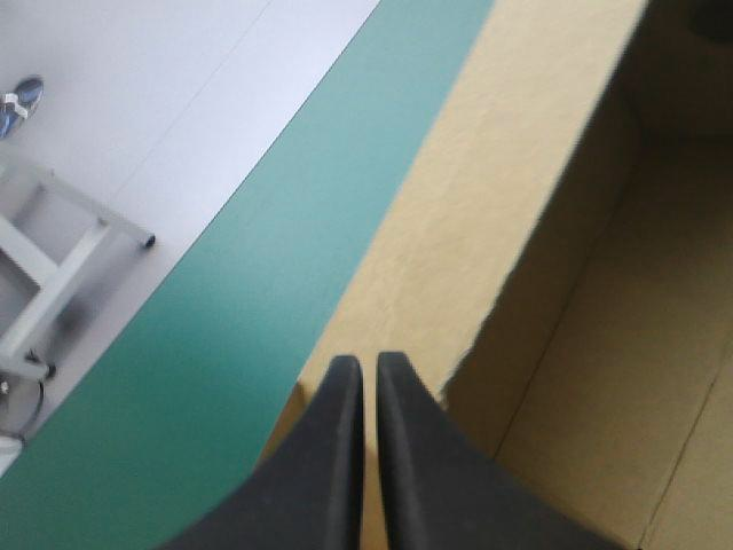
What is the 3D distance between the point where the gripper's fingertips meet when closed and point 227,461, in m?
0.431

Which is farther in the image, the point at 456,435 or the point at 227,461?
the point at 227,461

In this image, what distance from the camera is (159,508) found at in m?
0.514

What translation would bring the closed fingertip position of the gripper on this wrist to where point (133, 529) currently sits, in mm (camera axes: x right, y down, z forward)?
(-208, 224, 397)

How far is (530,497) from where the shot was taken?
0.068m

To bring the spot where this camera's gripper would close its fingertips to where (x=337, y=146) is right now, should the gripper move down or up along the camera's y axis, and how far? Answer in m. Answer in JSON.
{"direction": "up", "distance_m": 0.141}

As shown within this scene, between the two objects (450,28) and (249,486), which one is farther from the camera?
(450,28)

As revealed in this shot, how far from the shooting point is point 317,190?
1.963ft

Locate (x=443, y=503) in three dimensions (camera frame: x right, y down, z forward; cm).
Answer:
(1.0, 3.0, 6.6)

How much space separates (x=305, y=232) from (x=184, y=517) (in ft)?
0.923

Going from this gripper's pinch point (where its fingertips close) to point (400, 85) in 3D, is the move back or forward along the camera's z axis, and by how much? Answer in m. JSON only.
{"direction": "forward", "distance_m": 0.490}

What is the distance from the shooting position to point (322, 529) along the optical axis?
0.201ft

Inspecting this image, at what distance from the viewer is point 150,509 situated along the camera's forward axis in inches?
20.41

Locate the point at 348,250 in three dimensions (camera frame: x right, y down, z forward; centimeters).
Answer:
(-1.2, 0.3, 54.1)

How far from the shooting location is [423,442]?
82 millimetres

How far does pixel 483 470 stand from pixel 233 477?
0.468 m

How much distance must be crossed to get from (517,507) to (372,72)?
0.618m

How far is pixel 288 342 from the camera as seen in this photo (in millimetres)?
529

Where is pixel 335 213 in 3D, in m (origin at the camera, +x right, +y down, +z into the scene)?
(-0.027, -0.034, 0.572)

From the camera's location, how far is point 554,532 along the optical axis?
0.196ft

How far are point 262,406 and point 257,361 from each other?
0.145ft

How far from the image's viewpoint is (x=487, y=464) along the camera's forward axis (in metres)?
0.076
